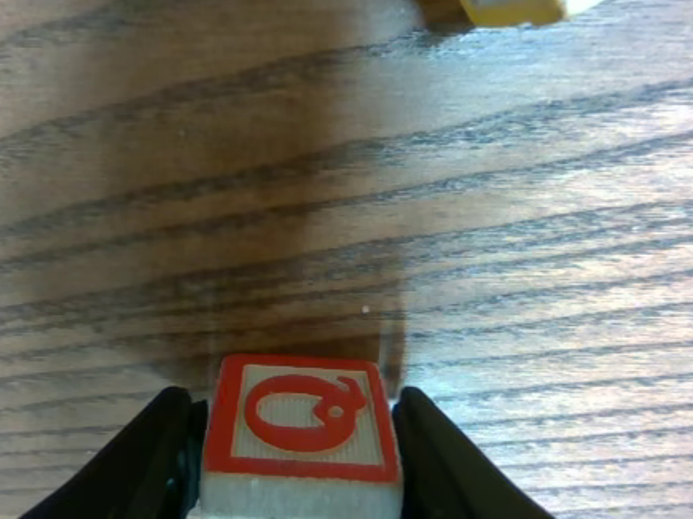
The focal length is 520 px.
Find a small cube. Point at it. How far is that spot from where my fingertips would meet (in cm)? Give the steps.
Where the fingertips would meet: at (273, 416), depth ≈ 9.5 cm
Small cube: at (300, 452), depth ≈ 7.5 cm
Ahead = object depth - fingertip depth = 7.5 - 9.5 = -2.0 cm
Right of the fingertips ≈ 0.4 cm
Down from the fingertips ≈ -0.2 cm
Total distance = sqrt(ahead^2 + right^2 + down^2) = sqrt((-2.0)^2 + 0.4^2 + (-0.2)^2) = 2.0 cm
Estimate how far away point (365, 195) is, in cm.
8.9
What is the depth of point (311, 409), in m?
0.083
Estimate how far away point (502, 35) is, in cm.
7.9
